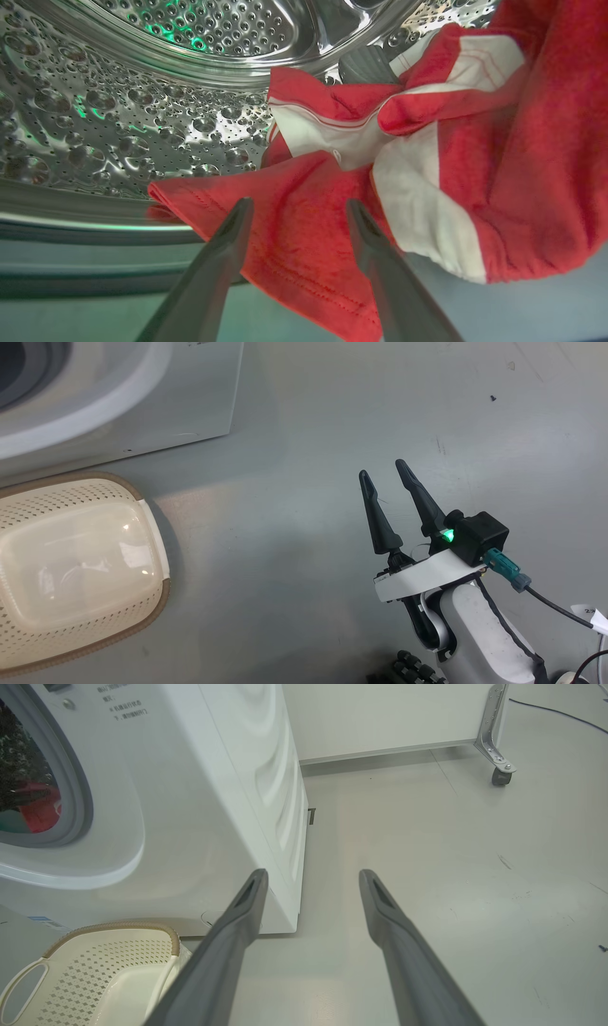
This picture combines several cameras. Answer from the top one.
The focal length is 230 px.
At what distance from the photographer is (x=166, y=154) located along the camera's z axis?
241mm

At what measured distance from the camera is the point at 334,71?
12.39 inches

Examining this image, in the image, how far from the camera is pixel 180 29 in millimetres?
291

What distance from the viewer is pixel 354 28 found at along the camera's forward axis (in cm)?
29.5

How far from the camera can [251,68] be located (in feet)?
1.081

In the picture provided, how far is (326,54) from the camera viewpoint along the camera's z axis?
316 mm

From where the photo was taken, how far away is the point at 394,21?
27.6 centimetres

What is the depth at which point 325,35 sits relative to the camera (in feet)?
1.000
